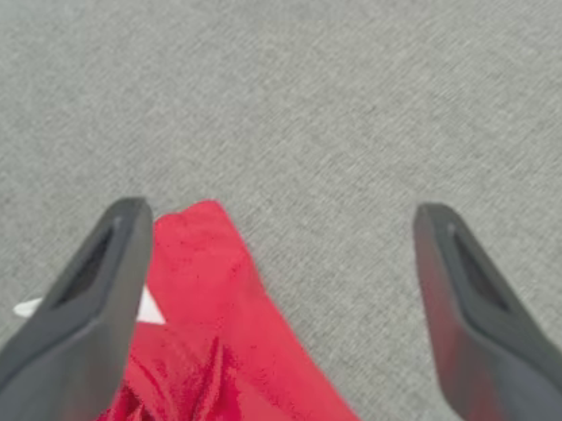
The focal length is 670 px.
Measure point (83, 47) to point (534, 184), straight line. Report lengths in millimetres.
About 226 mm.

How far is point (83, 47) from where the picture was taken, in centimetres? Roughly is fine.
About 33 cm.

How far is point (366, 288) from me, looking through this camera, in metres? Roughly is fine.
About 0.25 m.

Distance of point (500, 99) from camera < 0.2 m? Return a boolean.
False

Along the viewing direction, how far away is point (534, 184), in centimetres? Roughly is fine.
About 27 cm.

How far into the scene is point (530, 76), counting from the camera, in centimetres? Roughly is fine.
About 30 cm.

